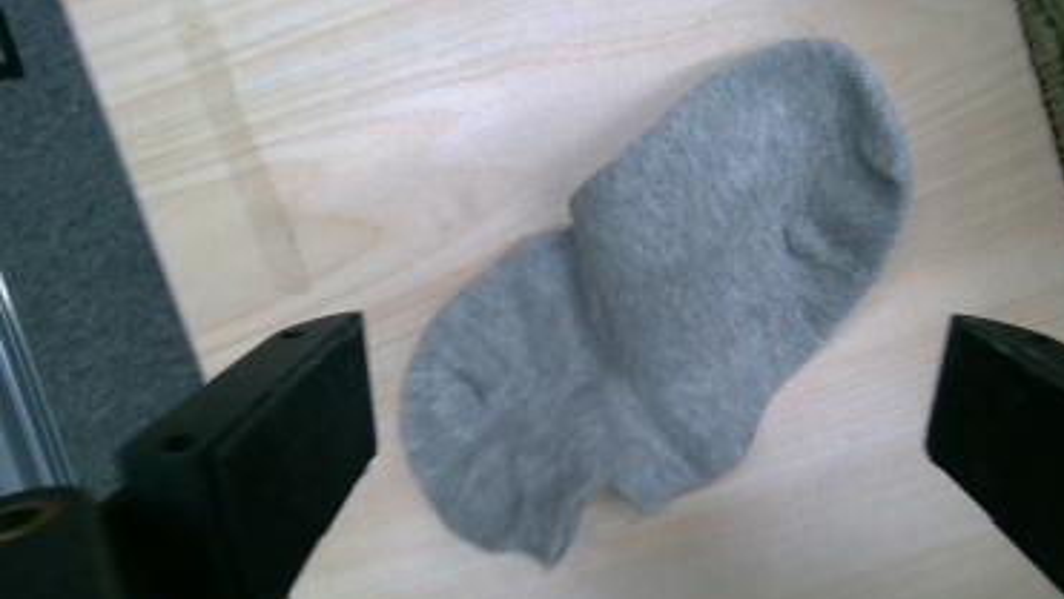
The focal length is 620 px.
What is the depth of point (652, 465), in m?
0.167
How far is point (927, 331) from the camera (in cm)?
16.6
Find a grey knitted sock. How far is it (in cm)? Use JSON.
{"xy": [600, 362], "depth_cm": 16.0}
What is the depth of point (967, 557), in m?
0.170
